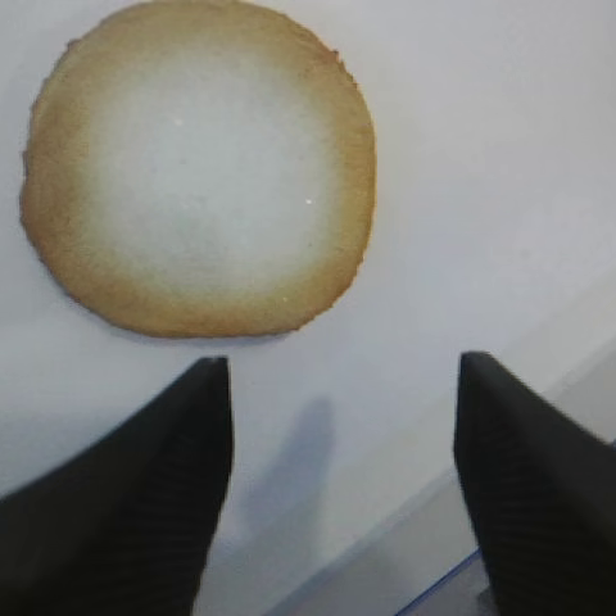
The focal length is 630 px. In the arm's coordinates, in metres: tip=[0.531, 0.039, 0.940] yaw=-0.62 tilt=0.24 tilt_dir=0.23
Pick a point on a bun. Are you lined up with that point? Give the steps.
Bun: pixel (202, 168)
Going straight down, the gripper lands at: (303, 330)
Offset right in the picture ≈ -0.026 m
Offset up in the picture ≈ 0.047 m
Picture right, in the arm's axes = (cos(yaw), sin(yaw)) = (cos(-0.62), sin(-0.62)) = (0.814, -0.581)
Picture up, in the arm's axes = (-sin(yaw), cos(yaw)) = (0.581, 0.814)
Move = offset right × picture right + offset up × picture up = -0.026 × (0.814, -0.581) + 0.047 × (0.581, 0.814) = (0.006, 0.053) m
New position = tip + move = (0.531, 0.039) + (0.006, 0.053) = (0.537, 0.092) m
Length of the move = √(0.006² + 0.053²) = 0.053 m
Lined up (within 0.02 m)? 0.053 ≥ 0.02, so no
